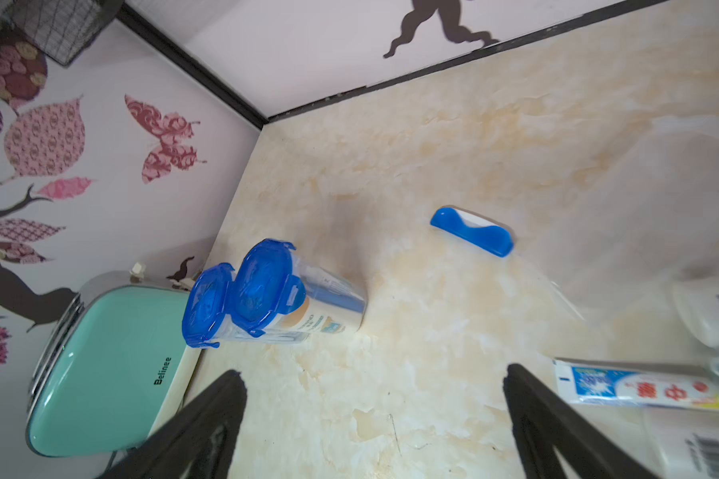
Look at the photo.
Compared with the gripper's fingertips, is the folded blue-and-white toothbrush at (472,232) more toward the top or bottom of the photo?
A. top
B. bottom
A
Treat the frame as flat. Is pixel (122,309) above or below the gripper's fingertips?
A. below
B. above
B
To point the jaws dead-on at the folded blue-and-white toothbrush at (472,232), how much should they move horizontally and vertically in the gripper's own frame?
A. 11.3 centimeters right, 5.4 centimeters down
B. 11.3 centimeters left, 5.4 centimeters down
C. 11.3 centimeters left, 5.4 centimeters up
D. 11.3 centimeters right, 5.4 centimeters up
A
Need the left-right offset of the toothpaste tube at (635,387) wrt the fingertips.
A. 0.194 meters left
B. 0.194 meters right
B
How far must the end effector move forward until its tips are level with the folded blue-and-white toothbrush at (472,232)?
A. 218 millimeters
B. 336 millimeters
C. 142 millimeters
A
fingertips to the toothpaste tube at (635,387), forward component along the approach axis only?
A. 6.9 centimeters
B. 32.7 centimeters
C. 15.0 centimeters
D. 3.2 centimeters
A
